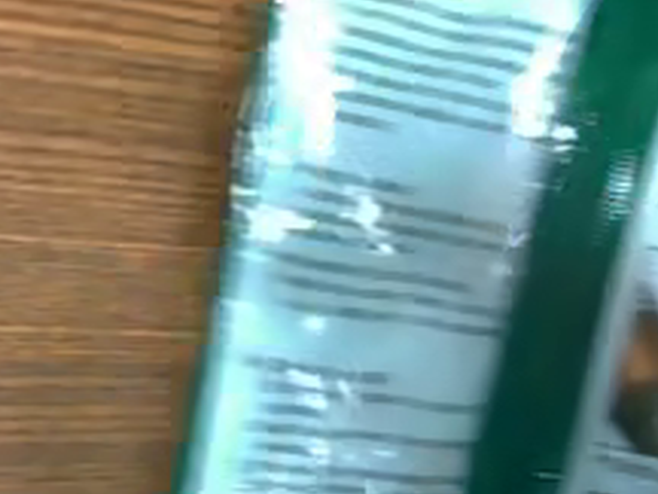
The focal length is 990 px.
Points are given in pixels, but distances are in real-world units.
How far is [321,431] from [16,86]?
77 millimetres

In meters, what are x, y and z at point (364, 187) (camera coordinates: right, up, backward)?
(0.006, 0.010, -0.171)

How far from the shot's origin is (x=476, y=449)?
18.4 centimetres

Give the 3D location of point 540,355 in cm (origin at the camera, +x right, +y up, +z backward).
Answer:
(3.9, -2.0, -18.5)

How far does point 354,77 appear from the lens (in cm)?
16.9

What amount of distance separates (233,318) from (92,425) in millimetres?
30

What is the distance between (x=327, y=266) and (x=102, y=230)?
0.127ft

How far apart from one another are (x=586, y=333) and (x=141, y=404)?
0.270 ft

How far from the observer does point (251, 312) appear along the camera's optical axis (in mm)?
170

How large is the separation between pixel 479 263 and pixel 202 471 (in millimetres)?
61

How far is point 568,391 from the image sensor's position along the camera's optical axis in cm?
18.6

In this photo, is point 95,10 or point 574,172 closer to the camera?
point 95,10

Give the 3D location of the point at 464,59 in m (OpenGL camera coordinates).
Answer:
(0.024, 0.033, -0.174)

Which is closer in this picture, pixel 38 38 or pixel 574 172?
pixel 38 38

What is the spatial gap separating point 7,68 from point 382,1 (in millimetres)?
63

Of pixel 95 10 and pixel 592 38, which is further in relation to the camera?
pixel 592 38

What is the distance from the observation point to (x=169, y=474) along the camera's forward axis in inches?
6.95

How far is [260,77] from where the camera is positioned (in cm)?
16.8

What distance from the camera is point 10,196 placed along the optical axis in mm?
158

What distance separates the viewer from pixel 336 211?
17.1cm

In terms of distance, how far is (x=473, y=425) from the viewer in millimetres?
183
